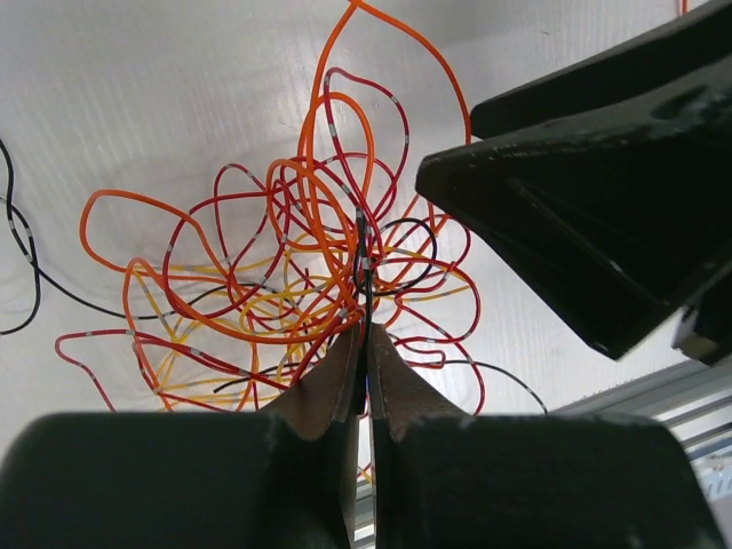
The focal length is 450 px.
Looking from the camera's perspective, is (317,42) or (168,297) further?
(168,297)

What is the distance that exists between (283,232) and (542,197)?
0.12 metres

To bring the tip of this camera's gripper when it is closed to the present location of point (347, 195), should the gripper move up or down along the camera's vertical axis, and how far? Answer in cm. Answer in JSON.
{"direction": "up", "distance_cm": 5.5}

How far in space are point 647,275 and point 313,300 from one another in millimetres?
145

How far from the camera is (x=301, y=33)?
171 millimetres

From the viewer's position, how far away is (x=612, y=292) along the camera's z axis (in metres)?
0.11

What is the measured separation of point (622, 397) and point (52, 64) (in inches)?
14.65

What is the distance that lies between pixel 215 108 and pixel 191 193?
37 mm

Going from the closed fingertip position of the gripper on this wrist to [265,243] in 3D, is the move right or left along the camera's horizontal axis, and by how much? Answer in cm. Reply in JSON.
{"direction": "left", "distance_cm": 3.7}

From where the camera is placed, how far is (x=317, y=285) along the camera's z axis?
0.22m

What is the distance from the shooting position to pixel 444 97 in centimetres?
19.2

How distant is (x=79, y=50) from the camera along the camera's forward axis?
15.9cm

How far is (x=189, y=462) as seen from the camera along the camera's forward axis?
0.093 ft

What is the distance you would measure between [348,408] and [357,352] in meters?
0.03

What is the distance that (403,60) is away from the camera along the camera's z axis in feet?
0.60

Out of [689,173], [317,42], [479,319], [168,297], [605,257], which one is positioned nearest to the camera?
[689,173]

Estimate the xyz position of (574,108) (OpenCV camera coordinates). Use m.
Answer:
(0.077, -0.060, 0.145)

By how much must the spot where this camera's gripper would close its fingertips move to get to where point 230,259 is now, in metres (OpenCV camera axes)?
(-0.053, -0.029, 0.053)

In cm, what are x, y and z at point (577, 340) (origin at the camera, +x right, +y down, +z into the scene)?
(14.4, 3.5, 27.1)

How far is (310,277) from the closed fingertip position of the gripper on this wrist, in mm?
66

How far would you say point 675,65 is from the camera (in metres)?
0.12

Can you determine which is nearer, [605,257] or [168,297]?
[605,257]

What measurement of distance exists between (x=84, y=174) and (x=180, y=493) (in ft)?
0.61

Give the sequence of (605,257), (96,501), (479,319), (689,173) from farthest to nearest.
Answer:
(479,319) → (605,257) → (689,173) → (96,501)

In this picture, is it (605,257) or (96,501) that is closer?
(96,501)

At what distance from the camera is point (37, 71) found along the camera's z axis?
0.16 m

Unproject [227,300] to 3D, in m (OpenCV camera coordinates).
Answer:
(-0.059, 0.007, 0.210)
